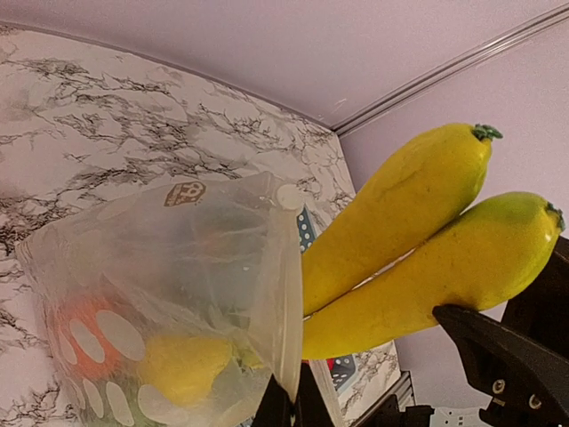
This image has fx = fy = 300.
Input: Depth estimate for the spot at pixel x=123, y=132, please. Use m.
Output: Looks like 0.359m.
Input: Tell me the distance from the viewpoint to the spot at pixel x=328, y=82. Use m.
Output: Maybe 0.659m.
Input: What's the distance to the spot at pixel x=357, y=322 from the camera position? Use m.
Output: I'd estimate 0.115m.
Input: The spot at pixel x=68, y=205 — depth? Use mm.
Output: About 278mm.
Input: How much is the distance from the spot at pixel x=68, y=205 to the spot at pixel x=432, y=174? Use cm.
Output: That's roughly 35.5cm.
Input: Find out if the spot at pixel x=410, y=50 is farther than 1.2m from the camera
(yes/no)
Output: no
